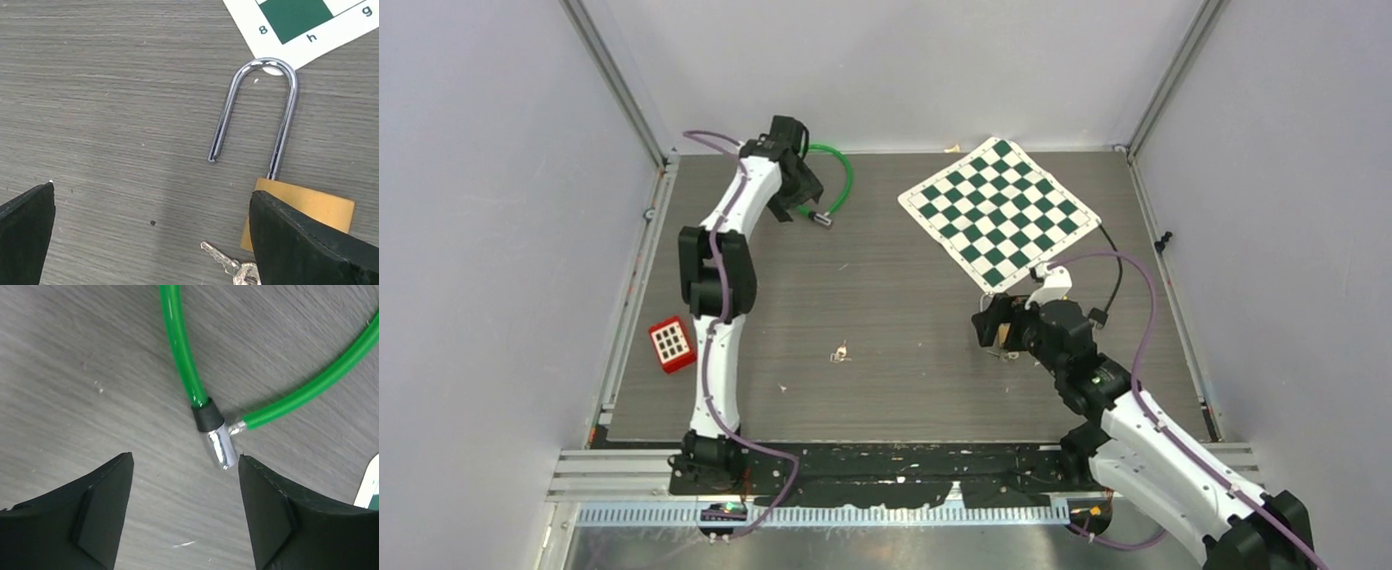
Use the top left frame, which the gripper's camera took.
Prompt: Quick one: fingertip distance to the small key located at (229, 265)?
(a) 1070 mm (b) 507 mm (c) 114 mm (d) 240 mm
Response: (c) 114 mm

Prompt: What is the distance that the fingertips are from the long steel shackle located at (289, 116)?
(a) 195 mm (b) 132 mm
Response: (b) 132 mm

